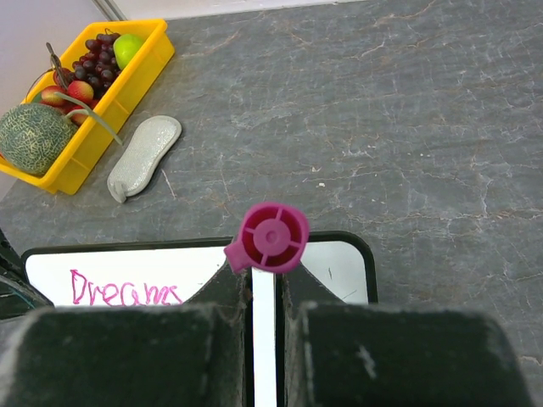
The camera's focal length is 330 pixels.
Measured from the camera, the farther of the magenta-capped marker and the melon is the melon.
